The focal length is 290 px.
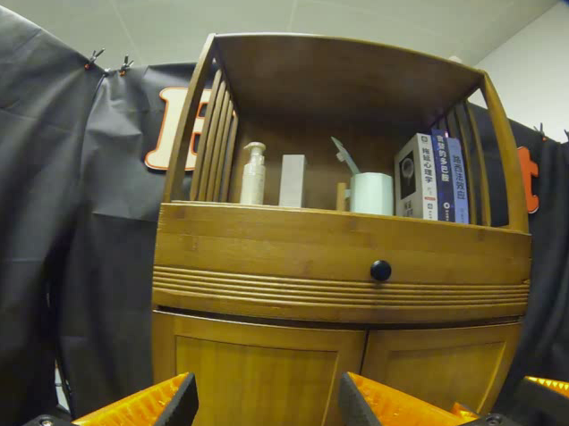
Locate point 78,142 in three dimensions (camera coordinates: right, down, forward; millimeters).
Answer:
(-587, -254, 654)

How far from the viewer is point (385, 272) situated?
0.305 m

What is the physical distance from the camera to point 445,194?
0.543 meters

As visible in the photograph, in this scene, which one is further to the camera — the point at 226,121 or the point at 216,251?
the point at 226,121

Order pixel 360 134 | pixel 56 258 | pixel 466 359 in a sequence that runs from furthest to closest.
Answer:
pixel 360 134, pixel 56 258, pixel 466 359

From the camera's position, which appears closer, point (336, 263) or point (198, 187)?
point (336, 263)

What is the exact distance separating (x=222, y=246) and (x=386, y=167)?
1.912 ft

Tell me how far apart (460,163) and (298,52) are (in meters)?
0.448

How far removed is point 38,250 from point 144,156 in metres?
0.454

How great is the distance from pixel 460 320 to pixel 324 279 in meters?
0.200

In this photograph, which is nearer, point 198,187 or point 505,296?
point 505,296

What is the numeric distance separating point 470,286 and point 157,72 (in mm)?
1157

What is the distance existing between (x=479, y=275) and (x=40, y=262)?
80.7cm

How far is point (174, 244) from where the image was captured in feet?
1.074

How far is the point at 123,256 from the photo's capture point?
649mm

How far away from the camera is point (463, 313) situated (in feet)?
0.991

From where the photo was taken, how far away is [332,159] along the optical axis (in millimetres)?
753

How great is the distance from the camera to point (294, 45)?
1.657ft

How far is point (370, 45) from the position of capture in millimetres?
473

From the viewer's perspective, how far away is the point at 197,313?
1.022 feet

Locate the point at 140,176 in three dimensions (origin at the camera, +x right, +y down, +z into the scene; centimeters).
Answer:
(-41.3, -13.1, 75.6)

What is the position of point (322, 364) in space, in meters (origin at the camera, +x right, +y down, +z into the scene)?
(0.048, 0.205, 0.297)

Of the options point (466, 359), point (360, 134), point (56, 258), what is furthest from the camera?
point (360, 134)
